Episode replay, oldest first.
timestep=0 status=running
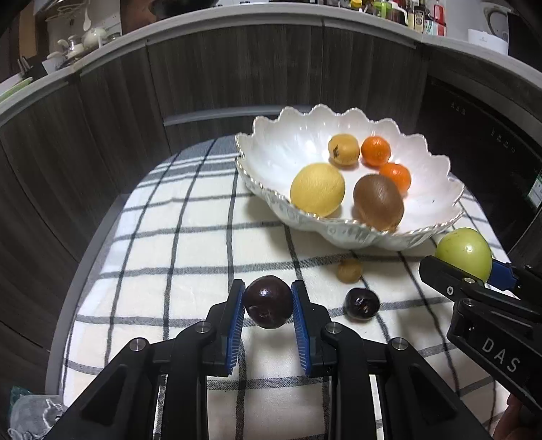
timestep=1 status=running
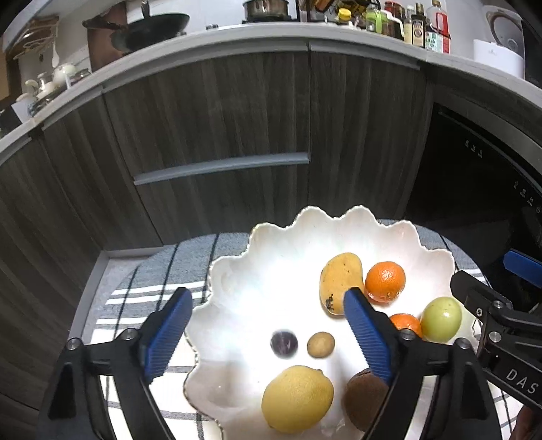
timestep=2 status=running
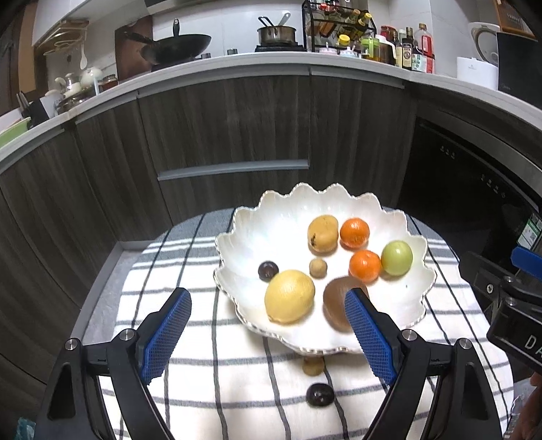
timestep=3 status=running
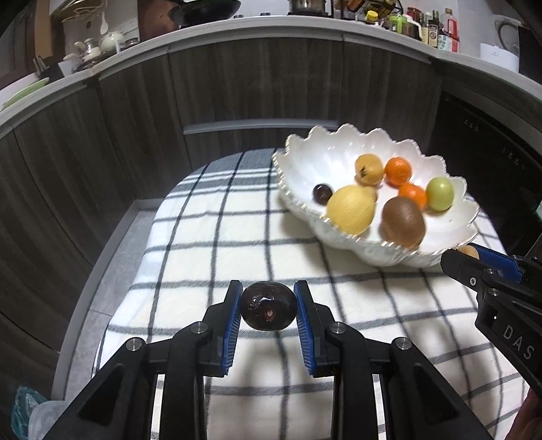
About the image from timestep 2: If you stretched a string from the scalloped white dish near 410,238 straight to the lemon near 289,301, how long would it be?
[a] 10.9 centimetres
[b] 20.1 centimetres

b

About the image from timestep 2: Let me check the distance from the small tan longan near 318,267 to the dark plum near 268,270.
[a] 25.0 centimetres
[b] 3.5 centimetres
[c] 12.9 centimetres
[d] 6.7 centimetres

d

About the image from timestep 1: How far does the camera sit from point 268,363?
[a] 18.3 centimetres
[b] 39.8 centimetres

a

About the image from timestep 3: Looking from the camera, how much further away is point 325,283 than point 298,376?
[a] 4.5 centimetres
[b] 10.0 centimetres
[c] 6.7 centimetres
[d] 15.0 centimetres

c

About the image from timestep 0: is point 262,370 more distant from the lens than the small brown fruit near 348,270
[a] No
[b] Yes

a

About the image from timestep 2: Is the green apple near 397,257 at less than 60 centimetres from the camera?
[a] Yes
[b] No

a

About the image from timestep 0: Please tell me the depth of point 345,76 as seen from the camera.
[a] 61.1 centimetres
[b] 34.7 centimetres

a

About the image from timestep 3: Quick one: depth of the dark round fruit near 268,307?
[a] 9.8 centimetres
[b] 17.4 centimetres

a

